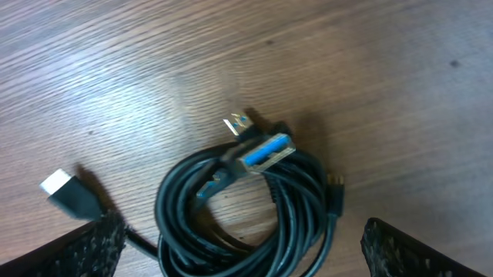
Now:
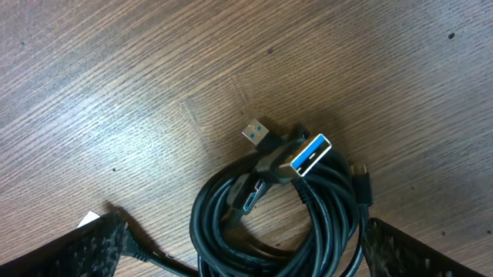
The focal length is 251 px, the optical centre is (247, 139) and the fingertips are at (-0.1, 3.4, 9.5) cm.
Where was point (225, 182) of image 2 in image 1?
[195, 167]
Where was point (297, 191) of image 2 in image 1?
[270, 188]
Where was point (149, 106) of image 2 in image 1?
[136, 75]
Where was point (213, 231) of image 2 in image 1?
[177, 213]
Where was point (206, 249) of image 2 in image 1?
[167, 230]
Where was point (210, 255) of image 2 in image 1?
[171, 236]
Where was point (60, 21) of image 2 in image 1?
out of view
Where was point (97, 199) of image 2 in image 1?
[68, 159]
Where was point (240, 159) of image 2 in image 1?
[217, 146]
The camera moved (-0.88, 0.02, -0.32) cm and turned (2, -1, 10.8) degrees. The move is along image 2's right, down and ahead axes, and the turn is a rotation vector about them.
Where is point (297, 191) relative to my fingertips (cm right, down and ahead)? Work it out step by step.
Same point in image 1: (270, 188)
Lens distortion: small
Corrected for the turn = (270, 188) rotated by (-2, 1, -10.8) degrees = (284, 192)
Shift in x = 284 - 297 = -13 px
Pixels from centre = 284 - 247 = 37 px
Depth = (focal length · move right - pixels from centre · move ahead) / shift = (251 · (-0.88) - 37 · (-0.32)) / (-13) = (-220.88 - (-11.84)) / (-13) = -209.04 / (-13) = 16.1 cm
Right of the camera = (x - centre x) · depth / focal length = (297 - 247) · 16.1 / 251 = 3.2 cm
Down from the camera = (y - centre y) · depth / focal length = (191 - 139) · 16.1 / 251 = 3.3 cm
Offset = (right, down, depth) - fingertips = (3.2, 3.3, 16.1) - (-0.1, 3.4, 9.5) = (3.3, -0.1, 6.6) cm
Is that point where the fingertips would close? no
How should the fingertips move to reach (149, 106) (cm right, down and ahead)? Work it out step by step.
Same point in image 1: (136, 75)
Lens distortion: small
Corrected for the turn = (136, 75) rotated by (-2, 1, -10.8) degrees = (133, 106)
Shift in x = 133 - 149 = -16 px
Pixels from centre = 133 - 247 = -114 px
Depth = (focal length · move right - pixels from centre · move ahead) / shift = (251 · (-0.88) - (-114) · (-0.32)) / (-16) = (-220.88 - 36.48) / (-16) = -257.36 / (-16) = 16.1 cm
Right of the camera = (x - centre x) · depth / focal length = (149 - 247) · 16.1 / 251 = -6.3 cm
Down from the camera = (y - centre y) · depth / focal length = (106 - 139) · 16.1 / 251 = -2.1 cm
Offset = (right, down, depth) - fingertips = (-6.3, -2.1, 16.1) - (-0.1, 3.4, 9.5) = (-6.2, -5.5, 6.6) cm
Is that point where the fingertips would close? no
